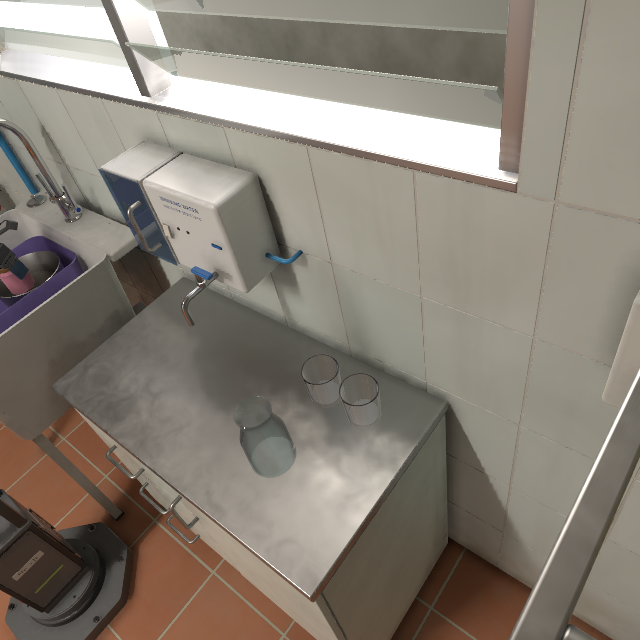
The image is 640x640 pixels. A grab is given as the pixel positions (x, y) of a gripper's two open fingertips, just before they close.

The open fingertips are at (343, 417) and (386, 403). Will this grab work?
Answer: Yes

